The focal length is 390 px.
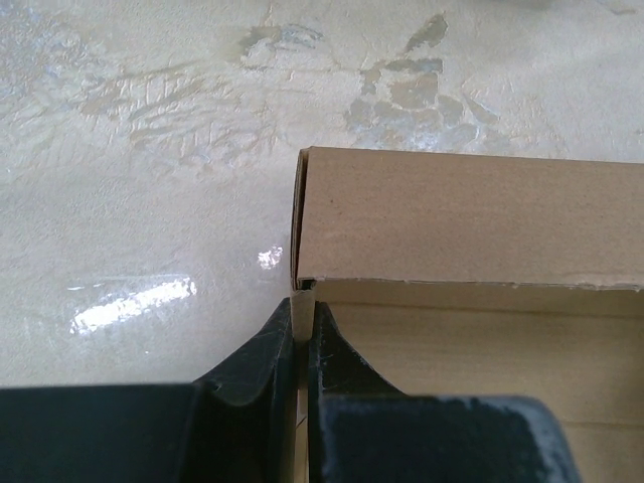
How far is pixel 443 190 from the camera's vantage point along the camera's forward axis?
0.11 meters

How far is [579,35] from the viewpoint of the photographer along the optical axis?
9.31 inches

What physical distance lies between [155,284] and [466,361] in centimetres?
14.7

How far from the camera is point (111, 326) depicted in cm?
17.3

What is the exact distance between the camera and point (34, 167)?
18.0 cm

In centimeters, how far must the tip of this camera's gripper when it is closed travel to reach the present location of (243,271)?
5.1

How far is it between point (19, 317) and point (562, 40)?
32.3 cm

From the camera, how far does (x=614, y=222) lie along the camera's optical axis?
104 millimetres

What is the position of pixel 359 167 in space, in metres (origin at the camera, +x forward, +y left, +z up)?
(0.110, -0.009, 0.022)

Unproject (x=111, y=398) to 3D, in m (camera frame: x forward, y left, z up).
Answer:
(0.033, 0.018, -0.013)

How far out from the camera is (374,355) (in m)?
0.18

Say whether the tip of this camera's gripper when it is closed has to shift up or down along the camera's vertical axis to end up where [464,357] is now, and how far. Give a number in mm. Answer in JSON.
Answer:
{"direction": "down", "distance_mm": 28}

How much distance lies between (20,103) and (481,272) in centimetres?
21.6

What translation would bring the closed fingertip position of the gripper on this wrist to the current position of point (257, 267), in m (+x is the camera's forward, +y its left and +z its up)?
(0.039, 0.026, 0.014)

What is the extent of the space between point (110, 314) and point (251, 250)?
0.07 meters

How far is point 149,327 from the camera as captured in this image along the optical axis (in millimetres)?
176

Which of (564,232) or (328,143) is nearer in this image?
(564,232)

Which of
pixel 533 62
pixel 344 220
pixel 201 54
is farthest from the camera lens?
pixel 533 62

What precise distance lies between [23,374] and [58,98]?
128mm

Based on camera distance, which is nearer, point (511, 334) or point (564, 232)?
point (564, 232)

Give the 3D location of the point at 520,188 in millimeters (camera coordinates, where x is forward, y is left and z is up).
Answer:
(107, -53, 15)

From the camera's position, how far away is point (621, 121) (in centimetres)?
23.1

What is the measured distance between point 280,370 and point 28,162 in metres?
0.17

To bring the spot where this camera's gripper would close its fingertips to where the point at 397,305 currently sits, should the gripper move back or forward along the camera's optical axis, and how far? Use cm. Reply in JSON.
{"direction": "forward", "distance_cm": 3.1}

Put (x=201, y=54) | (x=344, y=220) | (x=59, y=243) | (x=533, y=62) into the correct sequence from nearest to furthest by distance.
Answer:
(x=344, y=220)
(x=59, y=243)
(x=201, y=54)
(x=533, y=62)

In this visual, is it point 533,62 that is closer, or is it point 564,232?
point 564,232

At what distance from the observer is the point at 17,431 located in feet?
0.10
